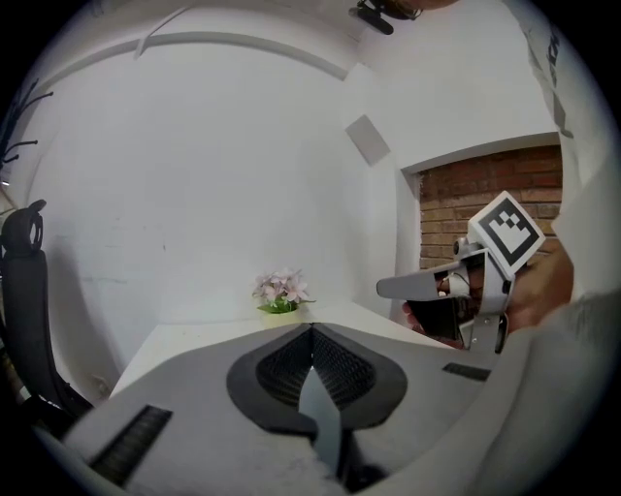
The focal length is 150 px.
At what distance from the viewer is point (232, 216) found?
46.1 cm

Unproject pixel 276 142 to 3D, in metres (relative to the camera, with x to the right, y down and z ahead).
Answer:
(-0.147, -0.431, 0.515)

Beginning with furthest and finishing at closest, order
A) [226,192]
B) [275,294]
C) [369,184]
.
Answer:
[369,184] > [226,192] > [275,294]

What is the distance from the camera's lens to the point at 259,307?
0.39 meters

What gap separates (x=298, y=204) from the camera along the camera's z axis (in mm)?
567

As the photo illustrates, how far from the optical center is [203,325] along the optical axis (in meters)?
0.40

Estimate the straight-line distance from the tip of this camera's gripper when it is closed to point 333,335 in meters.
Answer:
0.03

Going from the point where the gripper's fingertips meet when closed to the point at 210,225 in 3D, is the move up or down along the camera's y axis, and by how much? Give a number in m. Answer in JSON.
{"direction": "up", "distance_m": 0.129}

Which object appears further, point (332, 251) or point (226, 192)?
point (332, 251)

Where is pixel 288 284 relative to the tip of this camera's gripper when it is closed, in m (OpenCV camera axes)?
(-0.073, 0.049, 0.287)

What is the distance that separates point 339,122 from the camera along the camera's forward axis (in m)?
0.65

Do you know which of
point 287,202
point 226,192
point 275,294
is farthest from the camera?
point 287,202

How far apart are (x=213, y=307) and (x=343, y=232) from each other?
2.006 feet

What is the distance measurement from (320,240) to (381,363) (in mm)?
569

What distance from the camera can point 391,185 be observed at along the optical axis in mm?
629

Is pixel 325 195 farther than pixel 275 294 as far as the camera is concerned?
Yes

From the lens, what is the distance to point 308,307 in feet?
1.95

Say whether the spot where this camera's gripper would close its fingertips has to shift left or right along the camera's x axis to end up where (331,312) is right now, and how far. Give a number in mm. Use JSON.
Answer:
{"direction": "right", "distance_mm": 74}

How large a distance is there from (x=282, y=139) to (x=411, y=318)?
2.333ft

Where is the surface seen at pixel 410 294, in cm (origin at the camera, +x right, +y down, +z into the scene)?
(10.9, 5.2, 14.0)

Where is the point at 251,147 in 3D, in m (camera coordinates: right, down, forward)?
(-0.231, -0.386, 0.475)

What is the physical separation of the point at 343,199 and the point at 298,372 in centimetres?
68.0

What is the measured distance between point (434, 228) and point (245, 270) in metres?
0.88

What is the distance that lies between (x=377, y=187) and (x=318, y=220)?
38.7 cm

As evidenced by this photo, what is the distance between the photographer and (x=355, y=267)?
707 millimetres

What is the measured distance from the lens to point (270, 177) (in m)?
0.51

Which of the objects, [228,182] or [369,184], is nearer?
[228,182]
